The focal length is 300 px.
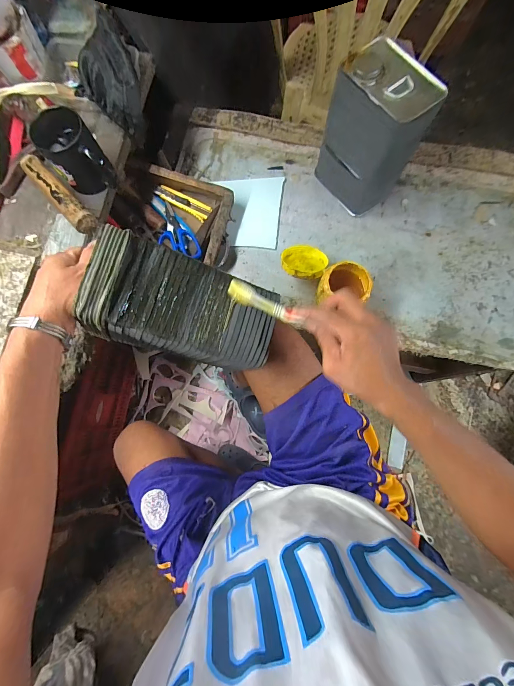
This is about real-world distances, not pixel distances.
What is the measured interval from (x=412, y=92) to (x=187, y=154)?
49.2 cm

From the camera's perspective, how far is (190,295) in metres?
0.360

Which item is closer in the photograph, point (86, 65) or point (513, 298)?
point (86, 65)

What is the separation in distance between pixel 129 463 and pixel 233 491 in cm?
23.8

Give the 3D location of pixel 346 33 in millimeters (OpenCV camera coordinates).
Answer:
(181, -628, 604)

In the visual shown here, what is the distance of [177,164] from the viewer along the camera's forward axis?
0.726 meters

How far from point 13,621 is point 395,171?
31.89 inches

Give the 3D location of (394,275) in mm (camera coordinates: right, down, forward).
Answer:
(305, -149, 659)

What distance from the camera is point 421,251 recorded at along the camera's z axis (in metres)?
0.663

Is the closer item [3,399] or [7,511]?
[7,511]

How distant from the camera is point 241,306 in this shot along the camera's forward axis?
379 millimetres

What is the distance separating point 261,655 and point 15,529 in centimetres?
22.1

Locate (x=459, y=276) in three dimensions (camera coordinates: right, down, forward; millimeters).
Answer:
(442, -146, 651)

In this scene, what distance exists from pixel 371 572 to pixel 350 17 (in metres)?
0.908

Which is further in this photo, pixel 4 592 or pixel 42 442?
pixel 42 442

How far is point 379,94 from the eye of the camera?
1.588 ft

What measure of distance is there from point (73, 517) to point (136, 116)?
0.830 m

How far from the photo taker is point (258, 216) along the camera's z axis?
684 millimetres

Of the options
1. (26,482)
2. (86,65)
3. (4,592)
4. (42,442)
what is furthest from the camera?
(86,65)

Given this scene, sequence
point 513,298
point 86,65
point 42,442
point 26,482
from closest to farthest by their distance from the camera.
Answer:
point 26,482 < point 42,442 < point 86,65 < point 513,298

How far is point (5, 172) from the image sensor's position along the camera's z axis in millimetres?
538

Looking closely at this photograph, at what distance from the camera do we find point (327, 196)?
2.324 ft

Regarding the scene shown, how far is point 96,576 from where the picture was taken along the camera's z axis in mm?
937
